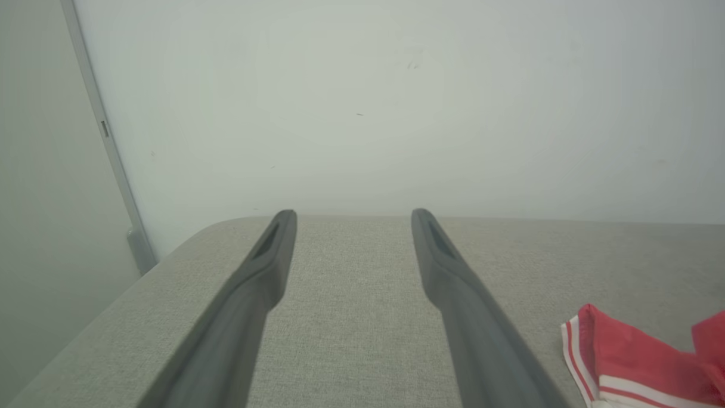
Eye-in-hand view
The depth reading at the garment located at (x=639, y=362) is 8 inches.
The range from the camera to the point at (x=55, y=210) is 23 inches.
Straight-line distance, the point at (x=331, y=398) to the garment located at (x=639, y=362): 9 inches.
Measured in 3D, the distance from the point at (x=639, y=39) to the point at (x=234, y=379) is 31 inches.
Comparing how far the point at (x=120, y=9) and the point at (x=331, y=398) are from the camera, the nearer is the point at (x=331, y=398).
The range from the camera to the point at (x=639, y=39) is 20 inches.
